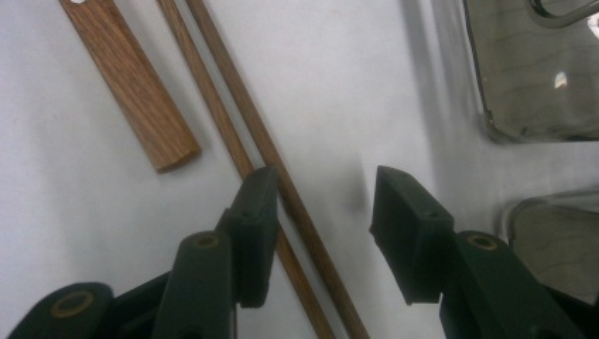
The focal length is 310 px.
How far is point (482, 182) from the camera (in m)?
0.124
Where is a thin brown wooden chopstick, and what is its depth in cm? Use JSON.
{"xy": [303, 287], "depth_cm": 11.9}
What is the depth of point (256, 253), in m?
0.070
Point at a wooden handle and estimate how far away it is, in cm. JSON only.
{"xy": [168, 144], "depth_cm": 10.4}
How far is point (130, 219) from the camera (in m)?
0.114
